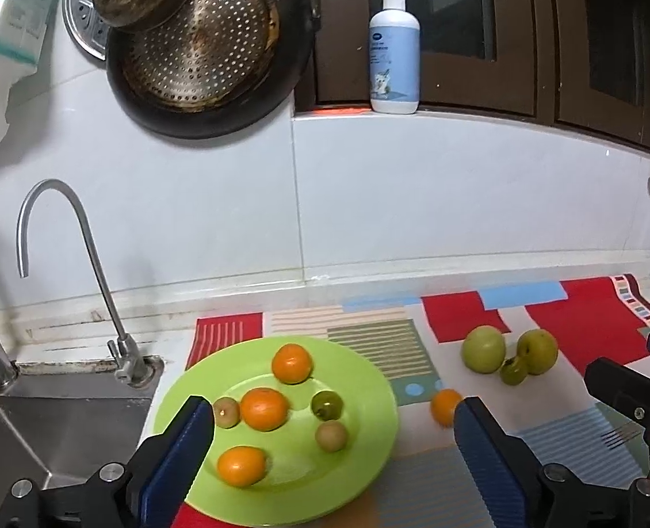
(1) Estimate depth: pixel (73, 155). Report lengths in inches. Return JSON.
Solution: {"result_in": 13.6}
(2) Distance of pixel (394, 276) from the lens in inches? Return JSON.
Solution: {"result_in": 18.0}
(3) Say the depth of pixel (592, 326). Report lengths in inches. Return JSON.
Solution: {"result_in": 15.1}
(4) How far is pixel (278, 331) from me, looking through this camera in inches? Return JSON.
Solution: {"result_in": 16.3}
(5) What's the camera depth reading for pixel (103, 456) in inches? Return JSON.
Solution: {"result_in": 10.9}
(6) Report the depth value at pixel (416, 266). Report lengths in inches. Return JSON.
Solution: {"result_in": 18.2}
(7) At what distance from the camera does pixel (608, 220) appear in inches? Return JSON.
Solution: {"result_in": 18.2}
